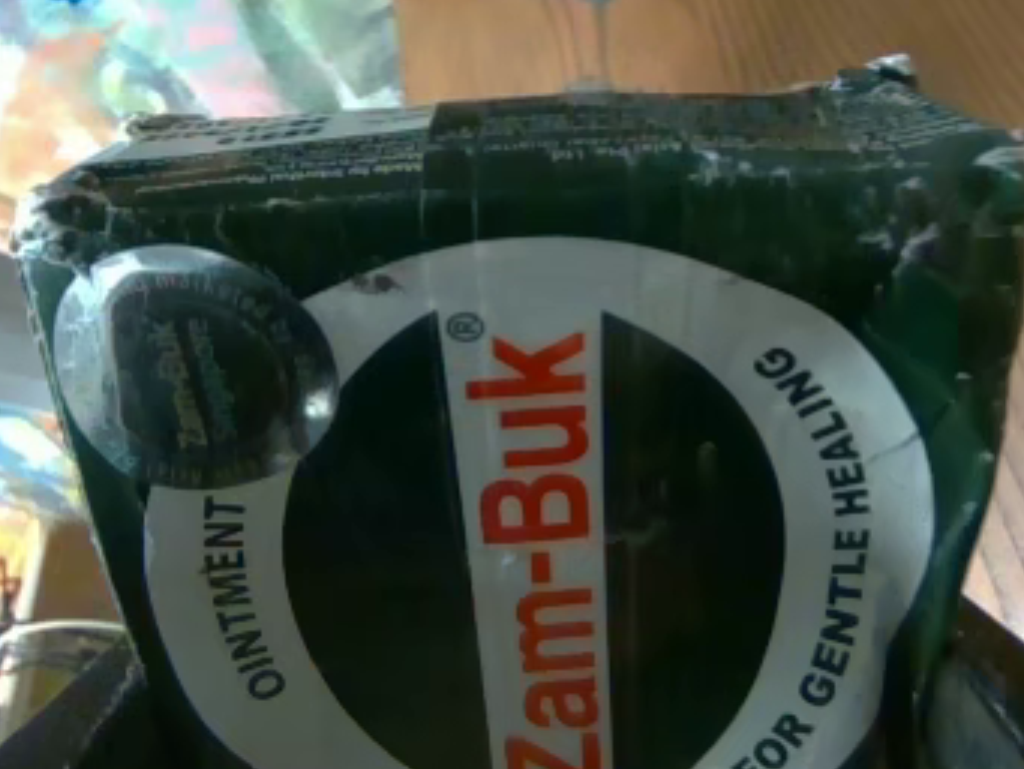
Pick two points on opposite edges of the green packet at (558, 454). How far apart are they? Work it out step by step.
True size ~ 6.0 cm
Edge pixels: (75, 458), (994, 451)
Size in the image = sqrt((994 - 75)**2 + (458 - 451)**2) = 919 px
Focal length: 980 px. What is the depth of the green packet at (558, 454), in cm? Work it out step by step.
Distance from the camera = focal length * true size / size in the image = 980 * 6.0 / 919 = 6.4 cm
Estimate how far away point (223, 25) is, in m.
0.95
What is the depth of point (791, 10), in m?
0.43
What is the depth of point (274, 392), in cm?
6.1
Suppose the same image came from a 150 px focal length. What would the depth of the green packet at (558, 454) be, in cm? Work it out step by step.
Distance from the camera = focal length * true size / size in the image = 150 * 6.0 / 919 = 1.0 cm
